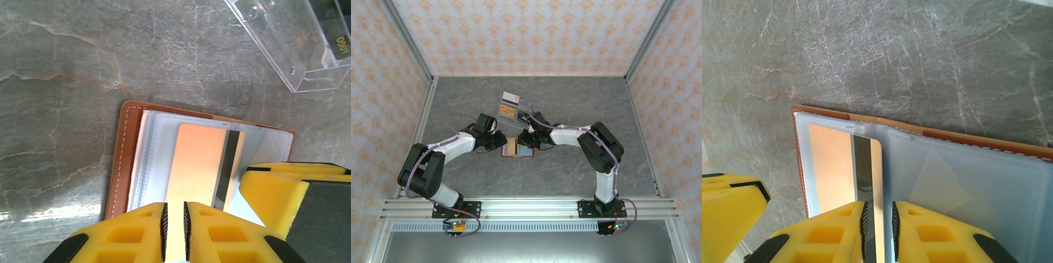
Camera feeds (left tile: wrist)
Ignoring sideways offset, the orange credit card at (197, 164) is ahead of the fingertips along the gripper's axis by 41 millimetres.
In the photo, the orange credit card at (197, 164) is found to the right of the gripper.
